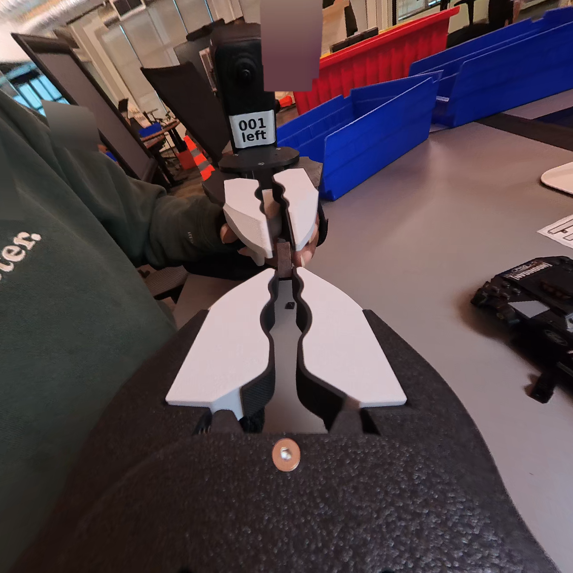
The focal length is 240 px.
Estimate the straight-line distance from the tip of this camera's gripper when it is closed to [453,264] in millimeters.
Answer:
196

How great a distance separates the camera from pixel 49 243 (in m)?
0.21

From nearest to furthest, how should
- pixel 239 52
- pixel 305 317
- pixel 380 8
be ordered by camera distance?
1. pixel 305 317
2. pixel 239 52
3. pixel 380 8

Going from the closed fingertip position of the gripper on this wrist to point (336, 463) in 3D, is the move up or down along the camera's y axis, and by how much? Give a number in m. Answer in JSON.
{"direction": "down", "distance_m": 0.044}

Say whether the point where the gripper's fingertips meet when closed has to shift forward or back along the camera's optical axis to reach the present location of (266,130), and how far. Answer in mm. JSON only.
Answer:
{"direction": "forward", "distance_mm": 76}

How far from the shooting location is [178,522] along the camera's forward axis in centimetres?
4.1

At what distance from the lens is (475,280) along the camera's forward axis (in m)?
0.22

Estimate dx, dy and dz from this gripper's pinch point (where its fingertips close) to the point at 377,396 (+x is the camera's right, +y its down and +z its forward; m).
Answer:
(0.025, 0.038, -0.080)

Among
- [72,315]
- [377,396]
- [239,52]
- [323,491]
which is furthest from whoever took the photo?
[72,315]

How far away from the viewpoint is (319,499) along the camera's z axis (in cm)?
4.3

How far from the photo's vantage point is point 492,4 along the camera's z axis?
2336 mm

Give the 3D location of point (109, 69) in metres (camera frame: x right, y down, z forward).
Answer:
(-3.571, -4.365, 4.846)

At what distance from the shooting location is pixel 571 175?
0.28 m

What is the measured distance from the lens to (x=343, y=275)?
0.916 ft

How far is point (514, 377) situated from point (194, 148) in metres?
2.53

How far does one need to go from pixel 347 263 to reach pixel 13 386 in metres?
0.30

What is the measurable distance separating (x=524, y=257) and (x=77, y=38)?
7377mm

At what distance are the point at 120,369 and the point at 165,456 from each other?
220mm

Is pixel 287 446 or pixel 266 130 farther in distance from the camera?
pixel 266 130

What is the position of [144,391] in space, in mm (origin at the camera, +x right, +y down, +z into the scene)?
(-39, 29, 66)

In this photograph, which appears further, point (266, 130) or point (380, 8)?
point (380, 8)

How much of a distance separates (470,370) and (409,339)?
4.4 cm

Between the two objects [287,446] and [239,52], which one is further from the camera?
[239,52]

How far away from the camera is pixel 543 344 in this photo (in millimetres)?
158

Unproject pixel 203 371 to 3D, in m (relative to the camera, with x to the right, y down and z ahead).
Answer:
(-0.025, 0.025, 0.072)

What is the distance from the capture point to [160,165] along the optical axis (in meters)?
3.94

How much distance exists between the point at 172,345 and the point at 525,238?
1.065 ft
